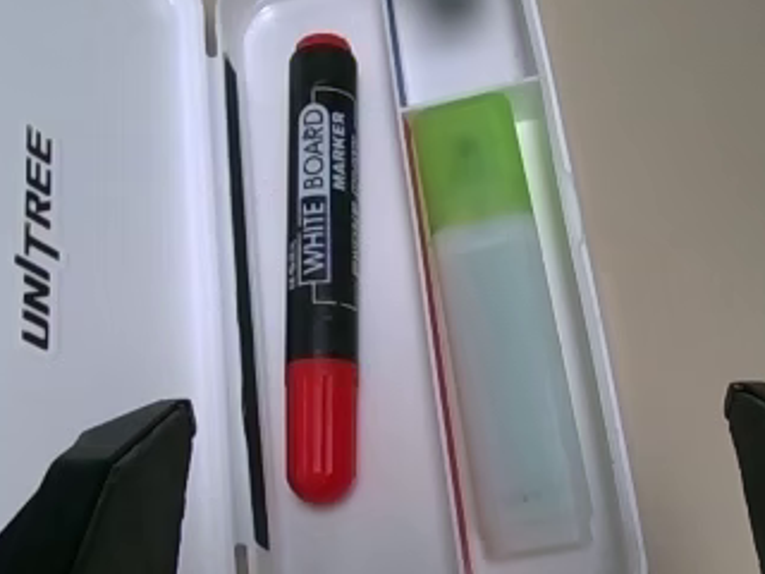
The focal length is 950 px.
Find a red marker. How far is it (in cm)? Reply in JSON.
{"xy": [323, 70], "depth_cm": 24.6}
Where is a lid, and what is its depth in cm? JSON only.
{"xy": [32, 245], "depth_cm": 20.5}
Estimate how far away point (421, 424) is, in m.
0.224
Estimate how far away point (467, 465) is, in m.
0.218
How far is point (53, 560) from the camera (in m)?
0.087
